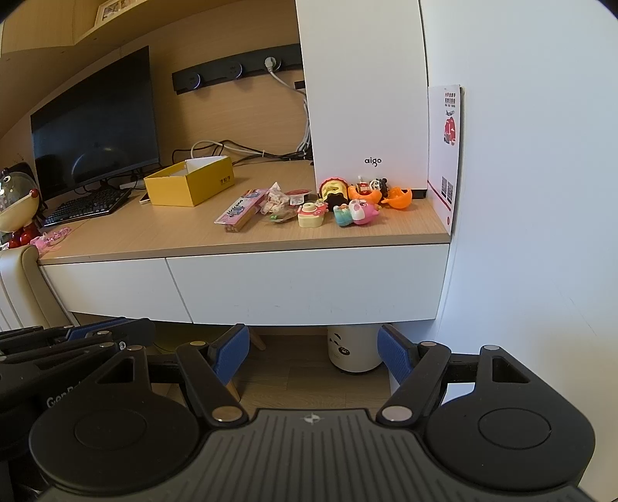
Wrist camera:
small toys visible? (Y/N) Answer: Y.
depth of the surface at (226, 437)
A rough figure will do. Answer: Roughly 5cm.
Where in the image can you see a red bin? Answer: Not in view.
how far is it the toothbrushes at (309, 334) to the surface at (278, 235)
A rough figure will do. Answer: Can't see any toothbrushes.
